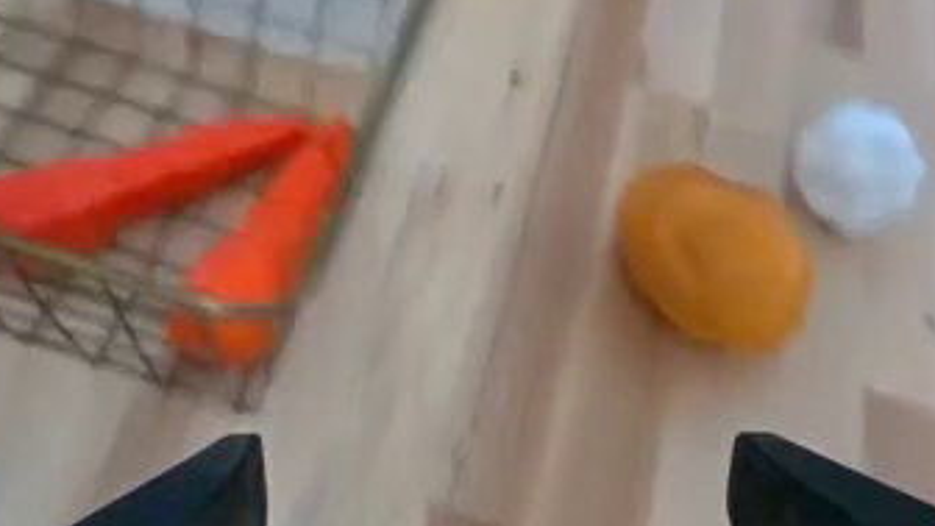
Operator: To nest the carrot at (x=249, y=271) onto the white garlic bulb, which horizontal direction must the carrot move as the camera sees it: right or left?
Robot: right
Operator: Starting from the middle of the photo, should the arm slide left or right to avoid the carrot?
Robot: right
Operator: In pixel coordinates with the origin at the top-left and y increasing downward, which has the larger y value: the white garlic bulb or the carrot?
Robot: the carrot
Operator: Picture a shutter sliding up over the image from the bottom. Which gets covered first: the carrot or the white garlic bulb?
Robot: the carrot
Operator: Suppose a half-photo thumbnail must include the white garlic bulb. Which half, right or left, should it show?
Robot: right
